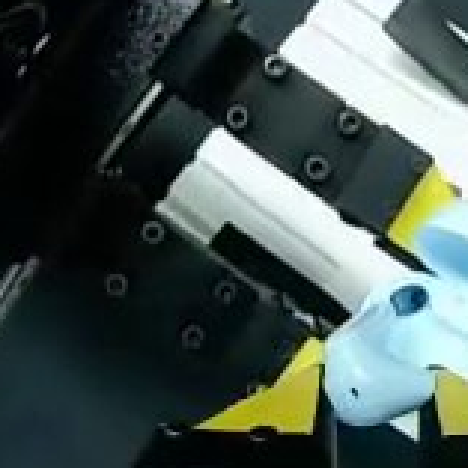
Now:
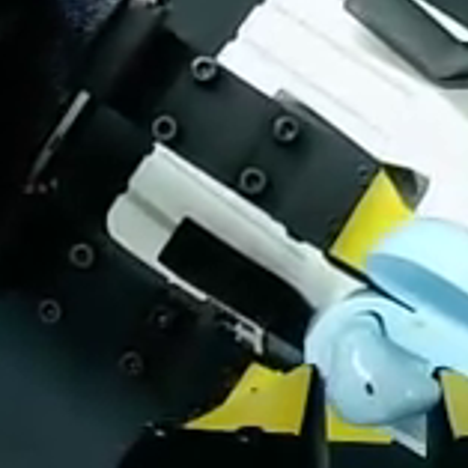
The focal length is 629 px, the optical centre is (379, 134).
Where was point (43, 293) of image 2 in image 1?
[112, 267]
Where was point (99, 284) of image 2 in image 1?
[166, 261]
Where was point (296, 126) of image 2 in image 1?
[357, 121]
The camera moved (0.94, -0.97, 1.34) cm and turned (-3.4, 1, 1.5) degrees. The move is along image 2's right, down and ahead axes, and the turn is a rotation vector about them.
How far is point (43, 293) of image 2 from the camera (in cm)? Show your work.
Match in image 1: (112, 267)
Lens distortion: too large to triangulate
Depth ≈ 11.1 cm
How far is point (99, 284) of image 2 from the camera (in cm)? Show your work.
Match in image 1: (166, 261)
Lens distortion: too large to triangulate
Depth ≈ 11.3 cm
